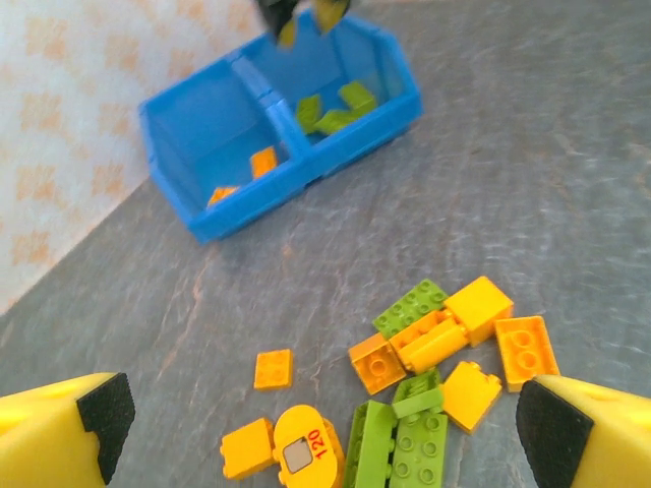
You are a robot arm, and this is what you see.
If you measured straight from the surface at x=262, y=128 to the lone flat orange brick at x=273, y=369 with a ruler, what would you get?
39.6 centimeters
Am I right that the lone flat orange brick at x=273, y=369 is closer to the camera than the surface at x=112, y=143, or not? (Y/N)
Y
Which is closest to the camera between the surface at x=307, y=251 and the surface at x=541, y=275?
the surface at x=541, y=275
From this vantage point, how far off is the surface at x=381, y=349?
31.0 centimeters
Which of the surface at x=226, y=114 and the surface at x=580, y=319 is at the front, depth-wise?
the surface at x=580, y=319
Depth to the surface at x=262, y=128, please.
61.7 centimeters
